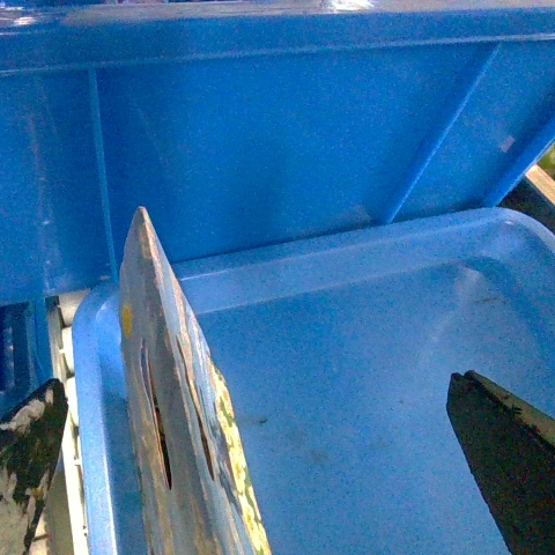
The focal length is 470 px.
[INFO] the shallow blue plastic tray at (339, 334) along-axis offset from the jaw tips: 17.4 centimetres
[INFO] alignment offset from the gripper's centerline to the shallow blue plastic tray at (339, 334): 6.8 centimetres right and 11.5 centimetres down
